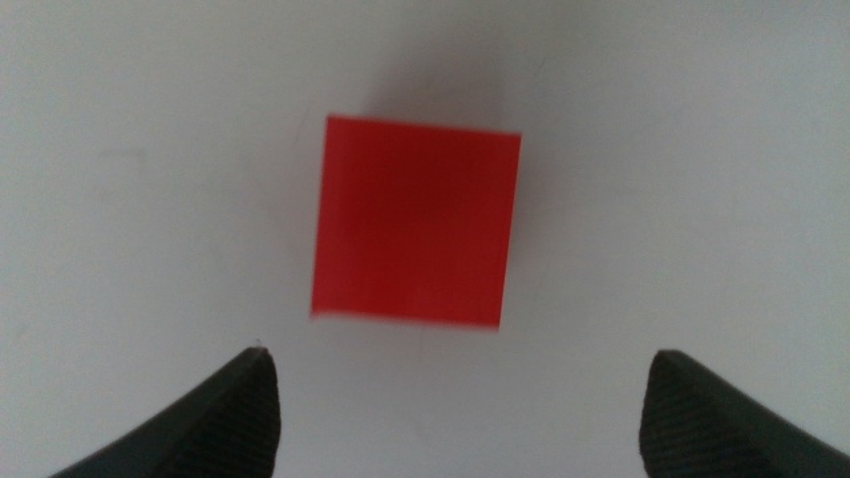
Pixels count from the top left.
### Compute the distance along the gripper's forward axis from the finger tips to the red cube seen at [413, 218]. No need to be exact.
roughly 5 centimetres

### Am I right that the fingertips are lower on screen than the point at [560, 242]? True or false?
true

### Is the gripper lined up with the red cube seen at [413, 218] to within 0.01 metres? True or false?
false

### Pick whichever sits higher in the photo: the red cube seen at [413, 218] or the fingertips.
the red cube seen at [413, 218]

